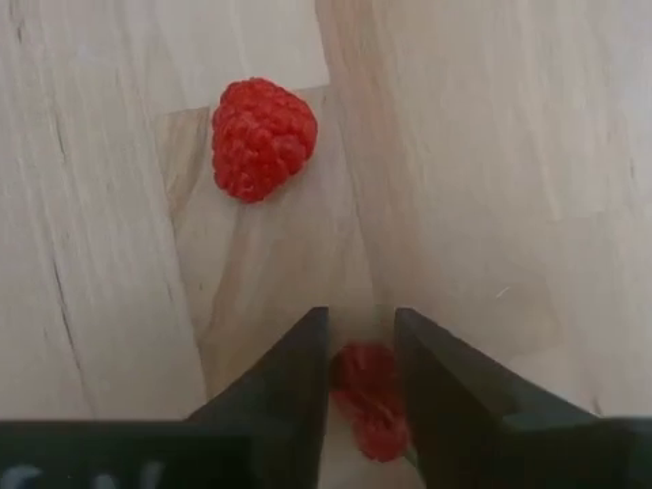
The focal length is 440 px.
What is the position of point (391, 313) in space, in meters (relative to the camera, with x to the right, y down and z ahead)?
(0.016, 0.016, 0.106)

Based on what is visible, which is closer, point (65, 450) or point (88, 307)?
point (65, 450)

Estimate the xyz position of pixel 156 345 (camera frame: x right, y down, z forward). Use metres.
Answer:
(-0.038, 0.023, 0.099)

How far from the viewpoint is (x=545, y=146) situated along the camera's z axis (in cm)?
11.2

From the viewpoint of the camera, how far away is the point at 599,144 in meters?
0.115

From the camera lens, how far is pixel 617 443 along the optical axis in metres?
0.037

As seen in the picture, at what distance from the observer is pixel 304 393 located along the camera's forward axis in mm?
64

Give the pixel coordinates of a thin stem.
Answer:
[412,459]

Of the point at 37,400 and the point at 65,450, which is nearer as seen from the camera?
the point at 65,450

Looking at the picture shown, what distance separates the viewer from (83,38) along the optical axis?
0.330 feet

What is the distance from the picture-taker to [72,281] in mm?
99

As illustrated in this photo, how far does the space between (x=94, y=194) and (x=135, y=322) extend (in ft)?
0.099

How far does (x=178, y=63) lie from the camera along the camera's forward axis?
3.97 inches

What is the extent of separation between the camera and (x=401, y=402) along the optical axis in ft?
0.332

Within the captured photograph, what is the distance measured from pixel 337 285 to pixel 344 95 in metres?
0.045

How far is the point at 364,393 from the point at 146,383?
0.050m

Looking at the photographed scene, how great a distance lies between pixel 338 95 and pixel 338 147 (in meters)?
0.012

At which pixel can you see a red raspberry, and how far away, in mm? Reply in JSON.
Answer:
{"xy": [261, 136], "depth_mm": 90}
